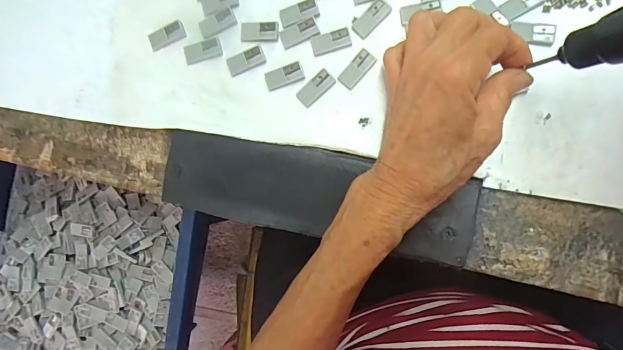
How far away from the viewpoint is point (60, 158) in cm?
29.2

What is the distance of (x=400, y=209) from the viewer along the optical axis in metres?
0.200

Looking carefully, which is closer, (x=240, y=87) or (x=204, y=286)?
(x=240, y=87)

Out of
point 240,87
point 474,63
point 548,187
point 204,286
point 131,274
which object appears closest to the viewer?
point 474,63

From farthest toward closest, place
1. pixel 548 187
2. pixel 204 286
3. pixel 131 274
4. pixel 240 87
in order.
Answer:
pixel 204 286 > pixel 131 274 > pixel 240 87 > pixel 548 187

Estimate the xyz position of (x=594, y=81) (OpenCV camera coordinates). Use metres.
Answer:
(0.182, -0.060, 0.240)

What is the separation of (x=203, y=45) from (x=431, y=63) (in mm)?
172

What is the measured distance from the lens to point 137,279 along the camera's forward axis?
16.44 inches

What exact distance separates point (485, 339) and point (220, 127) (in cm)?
23.9

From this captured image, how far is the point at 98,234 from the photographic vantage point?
0.420 metres

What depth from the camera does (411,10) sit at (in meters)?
0.262

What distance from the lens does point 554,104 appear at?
24.1 centimetres

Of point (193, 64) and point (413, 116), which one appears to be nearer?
point (413, 116)

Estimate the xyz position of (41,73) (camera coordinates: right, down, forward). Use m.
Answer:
(-0.215, -0.081, 0.297)

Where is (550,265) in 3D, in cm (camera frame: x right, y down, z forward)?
(15.5, 5.9, 24.2)

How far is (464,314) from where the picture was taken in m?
0.287

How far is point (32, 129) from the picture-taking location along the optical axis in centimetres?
29.6

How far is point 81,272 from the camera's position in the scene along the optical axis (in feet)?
1.366

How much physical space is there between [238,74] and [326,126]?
7.7 cm

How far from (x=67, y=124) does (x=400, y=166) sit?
0.854 feet

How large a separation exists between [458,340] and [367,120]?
0.169m

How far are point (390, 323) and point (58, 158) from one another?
289 millimetres

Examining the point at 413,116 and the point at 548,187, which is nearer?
the point at 413,116
